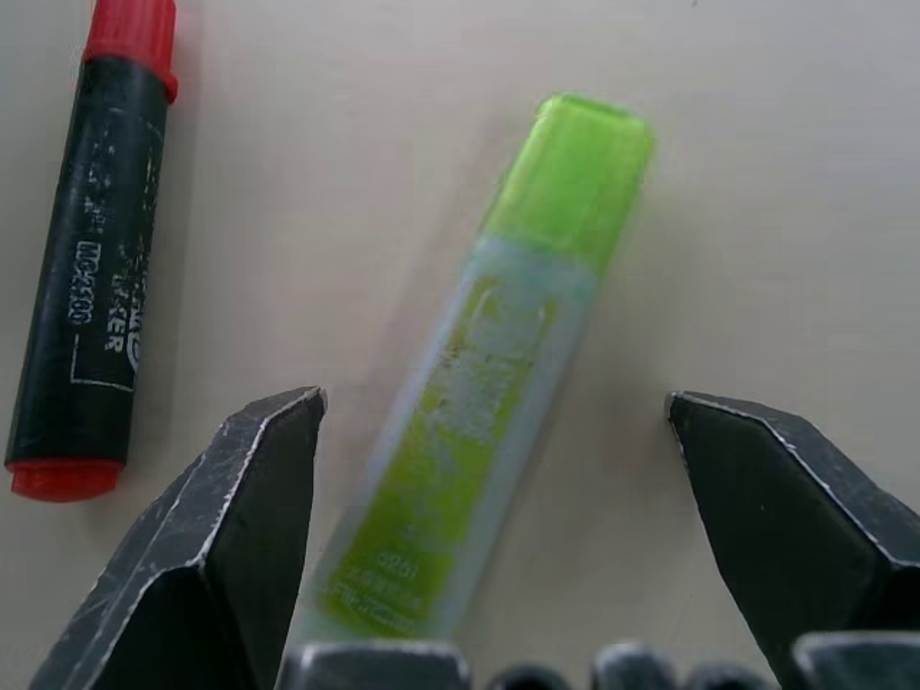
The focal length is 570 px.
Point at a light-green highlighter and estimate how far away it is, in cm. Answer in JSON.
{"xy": [488, 374], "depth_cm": 10.1}
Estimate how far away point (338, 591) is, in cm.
9.2
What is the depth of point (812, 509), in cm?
6.6
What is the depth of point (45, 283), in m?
0.109
